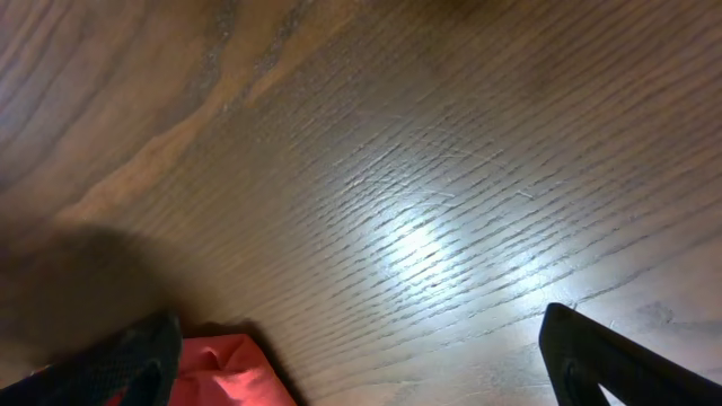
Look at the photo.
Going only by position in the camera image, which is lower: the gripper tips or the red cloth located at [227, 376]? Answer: the red cloth located at [227, 376]
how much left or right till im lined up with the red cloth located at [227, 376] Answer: left by 7.9 centimetres
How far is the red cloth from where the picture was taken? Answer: 21.8 centimetres
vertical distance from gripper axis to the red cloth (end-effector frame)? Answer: down by 11.5 centimetres
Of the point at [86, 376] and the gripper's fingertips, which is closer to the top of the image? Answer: the gripper's fingertips
